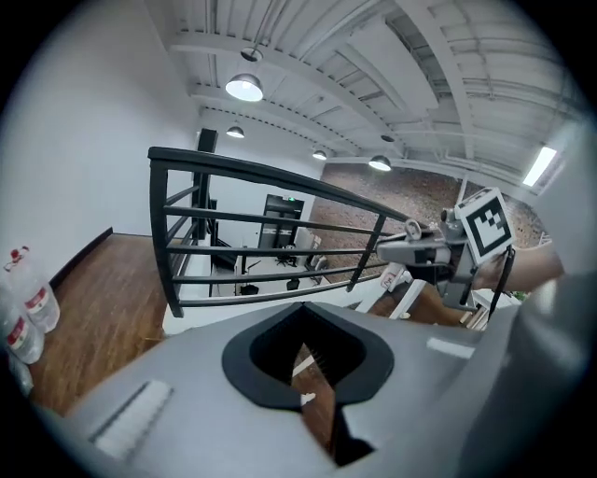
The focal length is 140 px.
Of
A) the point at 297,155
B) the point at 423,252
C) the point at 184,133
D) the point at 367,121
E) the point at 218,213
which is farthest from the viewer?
the point at 297,155

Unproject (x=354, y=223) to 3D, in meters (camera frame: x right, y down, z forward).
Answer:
(2.002, -0.408, 4.902)

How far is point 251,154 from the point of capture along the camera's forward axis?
483.2cm

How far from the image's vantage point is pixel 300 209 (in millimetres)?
7046

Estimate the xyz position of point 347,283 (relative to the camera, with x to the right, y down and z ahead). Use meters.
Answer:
(0.461, 0.461, 1.256)

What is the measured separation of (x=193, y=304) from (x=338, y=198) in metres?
1.026

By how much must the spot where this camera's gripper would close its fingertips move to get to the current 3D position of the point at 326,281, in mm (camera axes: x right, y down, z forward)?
(761, 1227, 3592)

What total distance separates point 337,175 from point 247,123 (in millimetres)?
4170

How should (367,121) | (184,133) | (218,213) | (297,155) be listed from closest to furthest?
(218,213)
(367,121)
(184,133)
(297,155)

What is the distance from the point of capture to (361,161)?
458.3 cm

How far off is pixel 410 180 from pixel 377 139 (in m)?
1.600

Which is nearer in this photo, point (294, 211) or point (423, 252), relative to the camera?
point (423, 252)

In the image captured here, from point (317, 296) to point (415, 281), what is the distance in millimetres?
792

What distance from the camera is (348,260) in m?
4.969

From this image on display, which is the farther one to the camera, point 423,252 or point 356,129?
point 356,129

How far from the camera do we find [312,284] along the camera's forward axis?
19.466 feet

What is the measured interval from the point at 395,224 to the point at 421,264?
431.5 cm

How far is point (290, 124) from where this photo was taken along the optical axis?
14.213 ft

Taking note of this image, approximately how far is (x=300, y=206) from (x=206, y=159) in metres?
6.661

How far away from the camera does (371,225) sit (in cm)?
425.8

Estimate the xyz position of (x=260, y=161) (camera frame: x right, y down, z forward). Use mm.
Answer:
(-1507, -2922, 5095)

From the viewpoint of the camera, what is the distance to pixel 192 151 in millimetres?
398

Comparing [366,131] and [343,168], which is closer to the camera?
[366,131]

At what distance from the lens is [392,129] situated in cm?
259.8

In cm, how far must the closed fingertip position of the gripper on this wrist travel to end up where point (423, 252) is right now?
16.2

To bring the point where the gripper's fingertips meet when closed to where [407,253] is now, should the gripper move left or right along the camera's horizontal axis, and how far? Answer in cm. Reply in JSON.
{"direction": "right", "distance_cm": 14.2}

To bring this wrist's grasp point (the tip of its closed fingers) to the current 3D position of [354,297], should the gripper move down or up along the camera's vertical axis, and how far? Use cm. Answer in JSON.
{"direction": "down", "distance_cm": 59.6}
